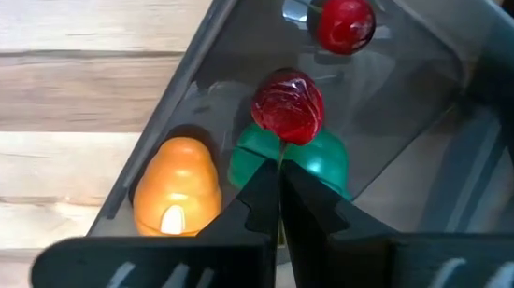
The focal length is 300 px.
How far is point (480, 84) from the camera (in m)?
0.155
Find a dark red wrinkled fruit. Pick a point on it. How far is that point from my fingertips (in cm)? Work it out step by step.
Where the fingertips would meet: pixel (283, 172), depth ≈ 10.9 cm
Dark red wrinkled fruit: pixel (288, 105), depth ≈ 11.1 cm
Forward = object depth - fingertip depth = 11.1 - 10.9 = 0.2 cm
Right of the fingertips ≈ 0.2 cm
Down from the fingertips ≈ -2.4 cm
Total distance = √(forward² + right² + down²) = √(0.2² + 0.2² + (-2.4)²) = 2.4 cm
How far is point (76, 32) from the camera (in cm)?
13.7
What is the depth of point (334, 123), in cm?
16.3
